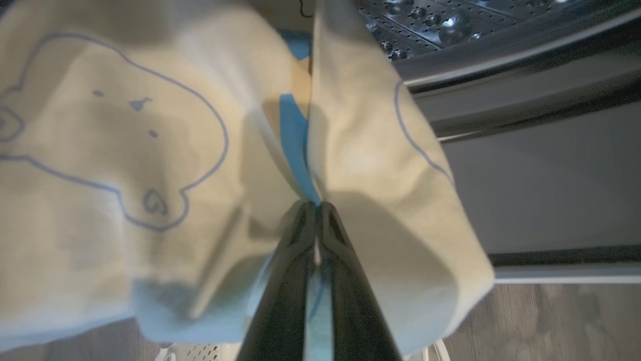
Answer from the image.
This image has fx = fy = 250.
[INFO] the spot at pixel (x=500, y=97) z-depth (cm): 9
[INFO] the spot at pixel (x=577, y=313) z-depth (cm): 47
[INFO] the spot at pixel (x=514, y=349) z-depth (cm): 44
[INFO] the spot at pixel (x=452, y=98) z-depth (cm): 10
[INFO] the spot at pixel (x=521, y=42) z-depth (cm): 9
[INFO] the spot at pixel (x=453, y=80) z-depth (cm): 10
